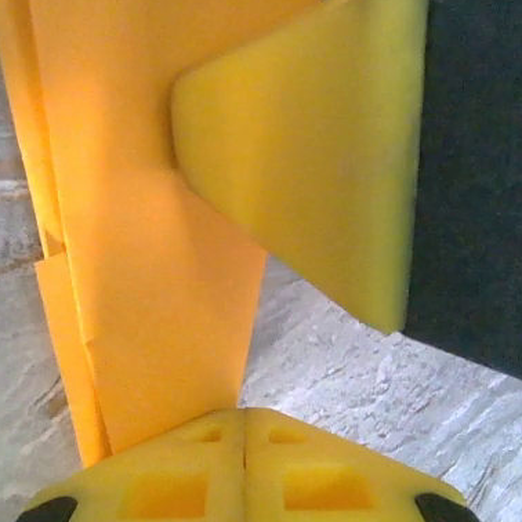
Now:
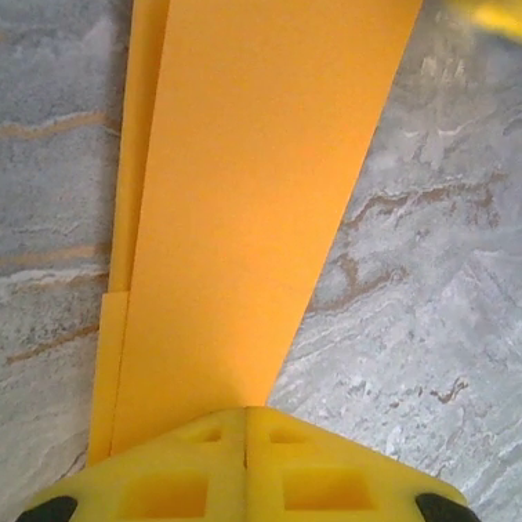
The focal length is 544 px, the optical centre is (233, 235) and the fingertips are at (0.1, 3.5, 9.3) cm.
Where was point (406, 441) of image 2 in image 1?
[397, 370]
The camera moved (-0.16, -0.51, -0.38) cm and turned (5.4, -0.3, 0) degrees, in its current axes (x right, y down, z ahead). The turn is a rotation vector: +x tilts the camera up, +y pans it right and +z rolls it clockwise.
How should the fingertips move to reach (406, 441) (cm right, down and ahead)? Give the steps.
Same point in image 1: (397, 370)
Lens distortion: small
Without the rotation = (397, 370) rotated by (-5.4, 0.3, 0) degrees = (405, 426)
Parallax in y = 426 - 441 = -15 px
Pixels from centre = 426 - 235 = 191 px
Depth = (focal length * move down - pixels from centre * move ahead) / parallax = (544 * (-0.51) - 191 * (-0.38)) / (-15) = (-277.44 - (-72.58)) / (-15) = -204.86 / (-15) = 13.7 cm
Right of the camera = (x - centre x) * depth / focal length = (406 - 233) * 13.7 / 544 = 4.4 cm
Down from the camera = (y - centre y) * depth / focal length = (441 - 235) * 13.7 / 544 = 5.2 cm
From the fingertips = (right, down, depth) - fingertips = (4.4, 5.2, 13.7) - (0.1, 3.5, 9.3) = (4.3, 1.7, 4.4) cm
Is that point where the fingertips would close? no
